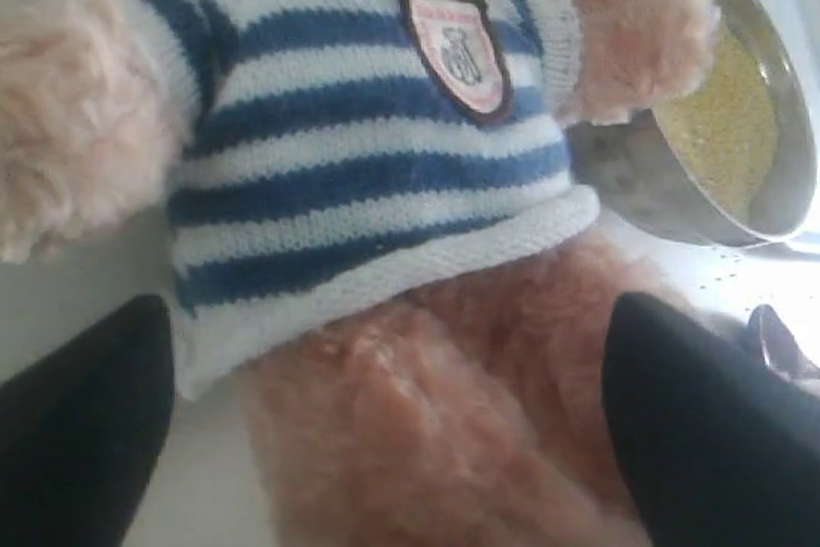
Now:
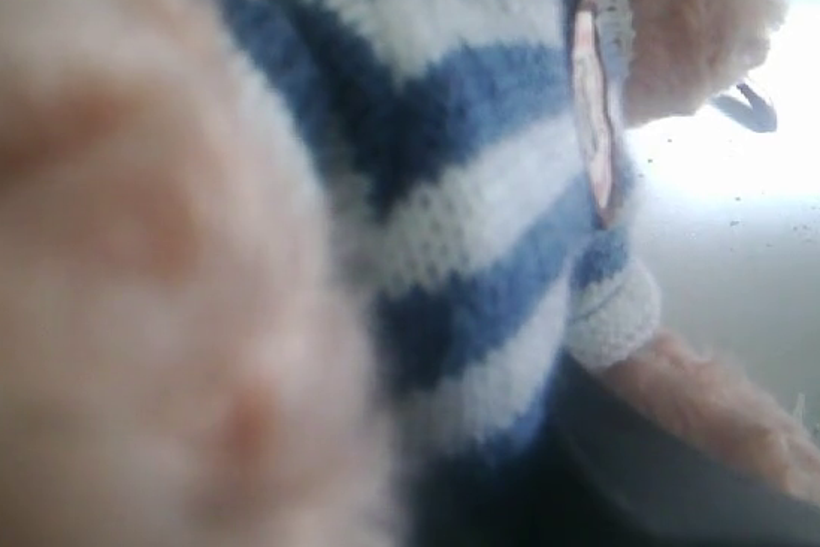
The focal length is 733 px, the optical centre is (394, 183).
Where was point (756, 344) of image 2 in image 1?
out of view
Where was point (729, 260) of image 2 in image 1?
out of view
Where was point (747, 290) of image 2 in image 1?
out of view
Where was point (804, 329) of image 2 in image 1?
out of view
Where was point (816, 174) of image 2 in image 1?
out of view
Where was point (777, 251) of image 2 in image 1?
out of view
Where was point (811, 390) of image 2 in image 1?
out of view
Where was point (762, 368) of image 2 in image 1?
out of view
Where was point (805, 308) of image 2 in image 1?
out of view
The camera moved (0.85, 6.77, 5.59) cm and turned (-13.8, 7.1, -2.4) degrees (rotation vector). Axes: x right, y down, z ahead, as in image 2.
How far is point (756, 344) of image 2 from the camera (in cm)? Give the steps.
Match in image 1: out of view, so can't triangulate
Depth by eye ≈ 40.6 cm
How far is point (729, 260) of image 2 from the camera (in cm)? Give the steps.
Match in image 1: out of view, so can't triangulate
Depth by eye ≈ 39.2 cm
